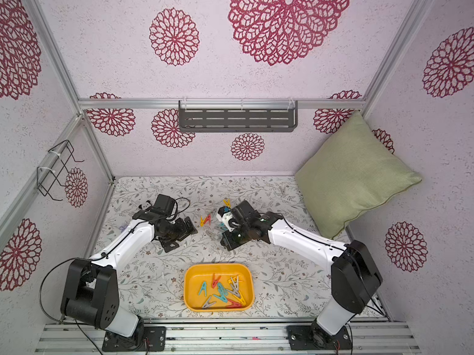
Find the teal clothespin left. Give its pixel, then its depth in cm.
(204, 286), 85.4 cm
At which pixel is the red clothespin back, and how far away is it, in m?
(216, 280), 0.873 m
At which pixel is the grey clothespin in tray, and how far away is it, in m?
(206, 305), 0.816 m
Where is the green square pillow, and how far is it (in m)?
(353, 172), 0.873 m
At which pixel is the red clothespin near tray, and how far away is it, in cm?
(233, 304), 81.8 cm
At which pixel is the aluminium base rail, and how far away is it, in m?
(397, 338), 0.775 m
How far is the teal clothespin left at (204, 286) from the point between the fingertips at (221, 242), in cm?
17.7
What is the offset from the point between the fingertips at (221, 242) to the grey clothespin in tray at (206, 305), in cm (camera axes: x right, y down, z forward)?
-5.9, 21.5, -4.7
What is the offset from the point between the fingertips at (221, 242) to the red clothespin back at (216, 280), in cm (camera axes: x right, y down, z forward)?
-2.2, 14.8, 1.0
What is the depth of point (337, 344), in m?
0.740
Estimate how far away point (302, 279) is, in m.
0.887
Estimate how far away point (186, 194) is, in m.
1.169
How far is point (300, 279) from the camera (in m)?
0.888
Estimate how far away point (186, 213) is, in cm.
108.9
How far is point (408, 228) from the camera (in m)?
0.784
